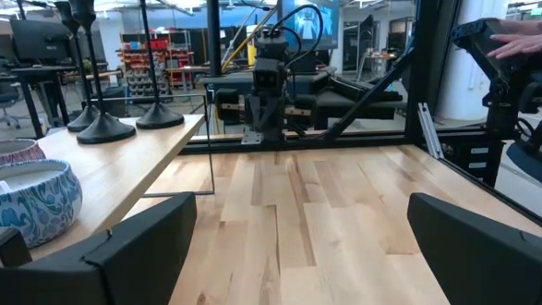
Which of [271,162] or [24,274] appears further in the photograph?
[271,162]

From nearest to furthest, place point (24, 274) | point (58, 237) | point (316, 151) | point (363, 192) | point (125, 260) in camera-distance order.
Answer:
point (24, 274), point (125, 260), point (58, 237), point (363, 192), point (316, 151)

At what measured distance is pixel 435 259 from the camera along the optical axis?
90 mm

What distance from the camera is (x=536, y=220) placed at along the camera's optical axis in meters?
0.432

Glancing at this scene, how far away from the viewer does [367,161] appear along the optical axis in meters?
0.673

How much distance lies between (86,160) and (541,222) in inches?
24.01

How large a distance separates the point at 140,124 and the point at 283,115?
26.5 cm

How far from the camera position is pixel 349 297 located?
0.318 m

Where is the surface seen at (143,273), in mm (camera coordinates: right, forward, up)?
(-31, 73, -29)

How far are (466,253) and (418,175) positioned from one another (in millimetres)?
573

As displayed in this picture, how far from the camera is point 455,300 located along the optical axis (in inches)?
3.25

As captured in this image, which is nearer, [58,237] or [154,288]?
[154,288]

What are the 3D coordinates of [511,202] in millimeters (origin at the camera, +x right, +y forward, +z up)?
(397, 479, -83)

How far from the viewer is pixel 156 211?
87 millimetres

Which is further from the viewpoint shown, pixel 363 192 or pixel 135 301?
pixel 363 192

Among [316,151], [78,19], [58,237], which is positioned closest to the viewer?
[58,237]

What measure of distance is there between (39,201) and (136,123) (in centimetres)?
28.3

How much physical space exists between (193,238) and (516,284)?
1.333 ft

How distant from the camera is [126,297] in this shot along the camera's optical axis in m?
0.067

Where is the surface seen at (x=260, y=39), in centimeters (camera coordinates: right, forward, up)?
(-2.0, 60.0, 22.8)

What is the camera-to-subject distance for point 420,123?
803 mm

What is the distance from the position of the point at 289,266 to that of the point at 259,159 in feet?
1.219

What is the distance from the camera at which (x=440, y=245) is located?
3.45 inches
